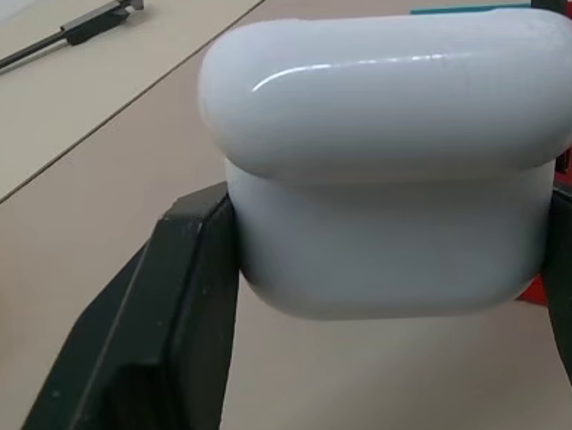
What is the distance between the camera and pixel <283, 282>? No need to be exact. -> Approximately 9 centimetres.
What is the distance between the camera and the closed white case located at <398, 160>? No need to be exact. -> Approximately 7 centimetres.
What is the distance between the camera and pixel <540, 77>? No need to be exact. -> Approximately 7 centimetres.
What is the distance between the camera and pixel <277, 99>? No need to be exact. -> Approximately 7 centimetres.
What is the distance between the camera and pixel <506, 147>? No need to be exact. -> Approximately 7 centimetres.
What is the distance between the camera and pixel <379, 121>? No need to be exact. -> Approximately 7 centimetres.
